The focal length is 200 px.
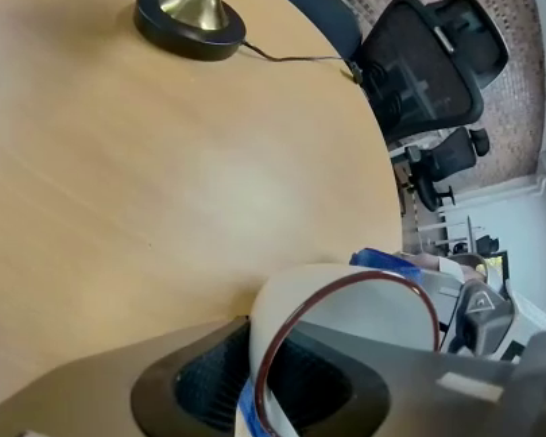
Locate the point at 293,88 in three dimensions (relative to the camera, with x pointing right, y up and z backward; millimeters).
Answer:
(30, 178, -254)

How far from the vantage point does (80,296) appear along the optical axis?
0.282 feet

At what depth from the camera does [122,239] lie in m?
0.11

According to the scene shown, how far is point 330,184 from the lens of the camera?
254 mm

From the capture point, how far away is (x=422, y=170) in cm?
184.7

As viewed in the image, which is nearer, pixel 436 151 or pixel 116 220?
pixel 116 220

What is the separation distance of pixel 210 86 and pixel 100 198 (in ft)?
0.47

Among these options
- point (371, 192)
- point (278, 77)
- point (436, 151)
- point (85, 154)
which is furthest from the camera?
point (436, 151)

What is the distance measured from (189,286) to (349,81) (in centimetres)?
50.1

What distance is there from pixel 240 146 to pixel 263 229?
8.0cm

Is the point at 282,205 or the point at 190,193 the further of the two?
the point at 282,205

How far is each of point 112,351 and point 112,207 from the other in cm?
9.5

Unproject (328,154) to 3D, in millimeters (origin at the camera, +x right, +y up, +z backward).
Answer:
(75, 86, -265)

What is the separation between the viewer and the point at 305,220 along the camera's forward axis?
21.2 cm

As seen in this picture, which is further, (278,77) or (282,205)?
(278,77)

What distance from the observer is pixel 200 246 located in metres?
0.14

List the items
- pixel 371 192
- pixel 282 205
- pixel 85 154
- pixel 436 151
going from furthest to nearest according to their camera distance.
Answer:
pixel 436 151 > pixel 371 192 > pixel 282 205 > pixel 85 154

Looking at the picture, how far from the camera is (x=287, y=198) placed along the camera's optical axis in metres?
0.20

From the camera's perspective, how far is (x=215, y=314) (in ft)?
0.45

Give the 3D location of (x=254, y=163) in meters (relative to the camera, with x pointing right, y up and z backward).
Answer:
(-0.017, 0.051, -0.185)

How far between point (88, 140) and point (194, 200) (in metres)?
0.09

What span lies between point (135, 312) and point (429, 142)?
299.3 centimetres

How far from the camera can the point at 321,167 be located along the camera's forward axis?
0.25 metres
